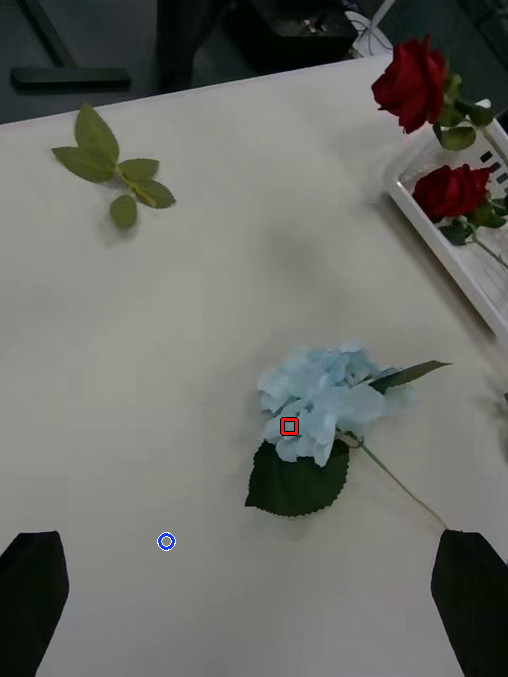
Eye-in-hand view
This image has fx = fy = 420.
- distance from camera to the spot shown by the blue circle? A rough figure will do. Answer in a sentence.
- The spot shown by the blue circle appears at a camera distance of 34 centimeters.
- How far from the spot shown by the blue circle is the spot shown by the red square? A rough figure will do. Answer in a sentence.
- Measured point to point, the spot shown by the red square and the spot shown by the blue circle are 14 centimeters apart.
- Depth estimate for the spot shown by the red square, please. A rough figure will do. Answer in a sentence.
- Relative to the camera, the spot shown by the red square sits at a depth of 37 centimeters.
